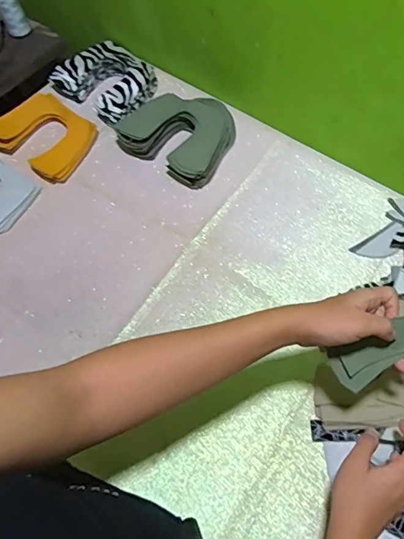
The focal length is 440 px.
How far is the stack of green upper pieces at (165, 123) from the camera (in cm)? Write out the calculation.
Edges: (117, 122), (213, 175)
True size ≈ 18.7 cm
Size in pixels = √((213 - 117)² + (175 - 122)²) = 110 px
Distance = focal length · true size / size in pixels = 440 · 18.7 / 110 = 74.8 cm
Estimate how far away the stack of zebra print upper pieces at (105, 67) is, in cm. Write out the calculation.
Edges: (69, 57), (142, 104)
True size ≈ 15.9 cm
Size in pixels = √((142 - 69)² + (104 - 57)²) = 87 px
Distance = focal length · true size / size in pixels = 440 · 15.9 / 87 = 80.4 cm
